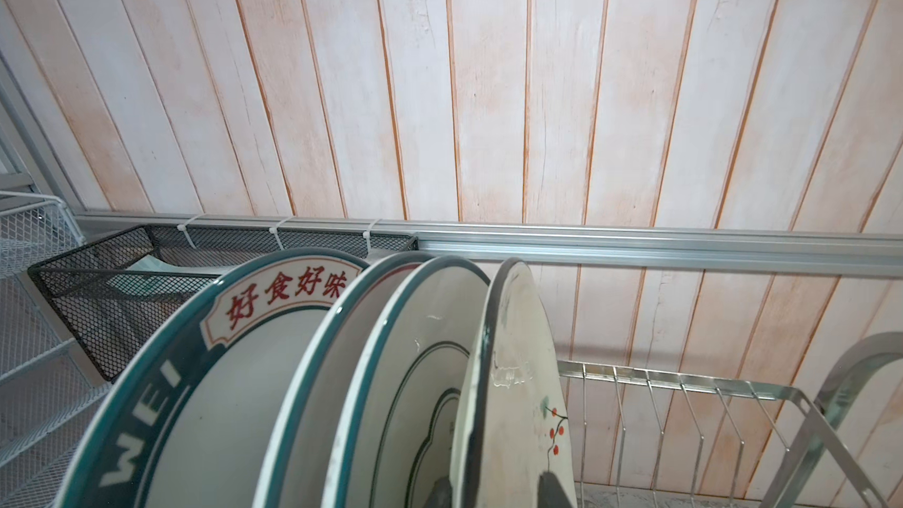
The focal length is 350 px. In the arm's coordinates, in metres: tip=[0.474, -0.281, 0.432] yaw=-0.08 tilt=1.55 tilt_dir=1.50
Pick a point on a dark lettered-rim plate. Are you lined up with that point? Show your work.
Dark lettered-rim plate: at (163, 403)
Where the gripper would land if lowered vertically: (491, 496)
Offset right in the image ≈ -0.103 m
Offset up in the image ≈ 0.025 m
Image right, in the arm's axes = (cos(yaw), sin(yaw)) = (cos(-0.08), sin(-0.08)) = (0.997, -0.080)
Image up, in the arm's axes = (-sin(yaw), cos(yaw)) = (0.080, 0.997)
Move = offset right * image right + offset up * image up = -0.103 * (0.997, -0.080) + 0.025 * (0.080, 0.997) = (-0.101, 0.033) m
New position = tip + move = (0.474, -0.281) + (-0.101, 0.033) = (0.373, -0.248) m
Distance to move = sqrt((-0.101)^2 + 0.033^2) = 0.106 m
Lined up (within 0.02 m)? 0.106 >= 0.02, so no
